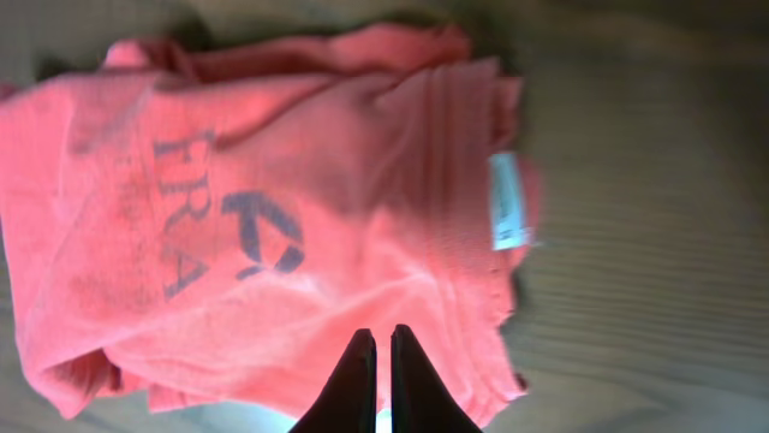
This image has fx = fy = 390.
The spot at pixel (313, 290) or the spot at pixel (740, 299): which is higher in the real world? spot at pixel (313, 290)
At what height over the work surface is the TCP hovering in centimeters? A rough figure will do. 11
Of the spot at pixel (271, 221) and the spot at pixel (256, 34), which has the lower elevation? spot at pixel (256, 34)
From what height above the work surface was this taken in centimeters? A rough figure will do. 20
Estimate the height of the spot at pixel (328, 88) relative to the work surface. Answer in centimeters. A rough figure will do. 6
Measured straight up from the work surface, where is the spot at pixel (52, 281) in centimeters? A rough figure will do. 7
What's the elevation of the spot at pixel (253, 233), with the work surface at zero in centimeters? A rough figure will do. 7
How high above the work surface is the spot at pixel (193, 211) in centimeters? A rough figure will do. 7
